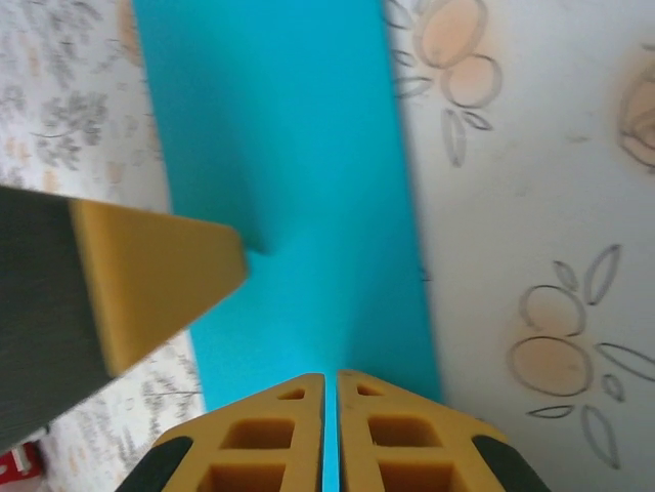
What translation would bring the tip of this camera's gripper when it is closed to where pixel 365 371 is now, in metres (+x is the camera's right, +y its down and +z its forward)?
(0.008, -0.004, 0.002)

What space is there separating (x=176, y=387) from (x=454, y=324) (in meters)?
0.13

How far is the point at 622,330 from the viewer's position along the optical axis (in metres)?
0.06

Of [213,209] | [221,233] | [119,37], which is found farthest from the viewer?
[119,37]

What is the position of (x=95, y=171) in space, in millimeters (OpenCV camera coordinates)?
(-107, -34, 184)

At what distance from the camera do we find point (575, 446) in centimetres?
6.9

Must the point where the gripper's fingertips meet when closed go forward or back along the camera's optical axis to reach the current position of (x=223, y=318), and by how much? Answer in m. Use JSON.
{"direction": "forward", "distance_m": 0.039}

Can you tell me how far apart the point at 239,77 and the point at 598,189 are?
0.290 ft

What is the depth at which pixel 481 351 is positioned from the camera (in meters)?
0.08

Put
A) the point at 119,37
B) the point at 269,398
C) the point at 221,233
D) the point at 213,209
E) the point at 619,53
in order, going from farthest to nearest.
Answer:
1. the point at 119,37
2. the point at 213,209
3. the point at 221,233
4. the point at 269,398
5. the point at 619,53

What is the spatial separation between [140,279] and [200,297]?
0.02 metres

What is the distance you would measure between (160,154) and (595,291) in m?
0.14

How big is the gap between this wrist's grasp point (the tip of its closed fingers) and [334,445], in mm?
24

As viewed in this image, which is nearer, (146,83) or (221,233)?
(221,233)

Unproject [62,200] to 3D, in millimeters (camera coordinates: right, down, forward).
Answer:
(-50, -8, 76)

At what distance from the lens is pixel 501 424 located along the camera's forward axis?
0.08 m

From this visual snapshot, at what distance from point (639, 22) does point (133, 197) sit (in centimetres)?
16.3

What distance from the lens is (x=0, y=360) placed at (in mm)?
67

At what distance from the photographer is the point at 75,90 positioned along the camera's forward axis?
183 mm

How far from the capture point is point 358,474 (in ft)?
0.18

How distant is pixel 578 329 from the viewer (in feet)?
0.22

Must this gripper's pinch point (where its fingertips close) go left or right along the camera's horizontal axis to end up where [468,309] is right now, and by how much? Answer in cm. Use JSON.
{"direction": "right", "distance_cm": 2.6}

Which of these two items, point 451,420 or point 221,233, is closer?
point 451,420

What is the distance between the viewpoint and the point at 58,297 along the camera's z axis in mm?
72

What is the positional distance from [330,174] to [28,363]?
68 mm

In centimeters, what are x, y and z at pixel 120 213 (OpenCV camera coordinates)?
(-4.1, -0.6, 7.9)

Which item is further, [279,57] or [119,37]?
[119,37]
